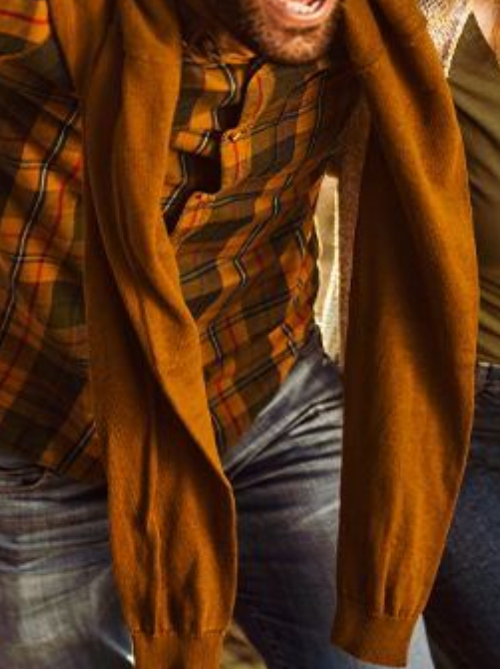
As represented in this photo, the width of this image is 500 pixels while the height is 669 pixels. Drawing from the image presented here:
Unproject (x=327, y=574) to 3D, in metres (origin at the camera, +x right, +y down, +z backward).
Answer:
(0.12, 0.37, -2.62)

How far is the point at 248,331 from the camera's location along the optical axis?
2631 millimetres

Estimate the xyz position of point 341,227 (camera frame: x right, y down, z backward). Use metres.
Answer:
(0.15, -0.17, -2.69)

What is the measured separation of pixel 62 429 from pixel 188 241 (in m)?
0.36

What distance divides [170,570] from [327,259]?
3.27m

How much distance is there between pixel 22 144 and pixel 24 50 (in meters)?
0.21

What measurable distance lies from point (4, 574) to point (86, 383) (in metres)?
0.33

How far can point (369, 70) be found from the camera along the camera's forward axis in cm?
232

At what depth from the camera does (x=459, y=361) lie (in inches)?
97.5

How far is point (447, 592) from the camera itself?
2.68m

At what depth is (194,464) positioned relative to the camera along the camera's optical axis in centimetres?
241

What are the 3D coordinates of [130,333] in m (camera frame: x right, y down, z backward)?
(-0.17, 0.00, -2.33)

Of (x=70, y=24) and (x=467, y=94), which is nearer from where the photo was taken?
(x=70, y=24)

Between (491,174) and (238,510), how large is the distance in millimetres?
662

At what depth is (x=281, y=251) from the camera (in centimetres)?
264

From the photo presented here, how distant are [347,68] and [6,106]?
0.52 metres

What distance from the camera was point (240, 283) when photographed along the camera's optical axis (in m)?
2.58

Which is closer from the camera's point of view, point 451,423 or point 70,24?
point 70,24

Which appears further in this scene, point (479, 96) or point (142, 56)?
point (479, 96)

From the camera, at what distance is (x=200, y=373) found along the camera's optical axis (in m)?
2.35

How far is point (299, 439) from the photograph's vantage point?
2690 millimetres
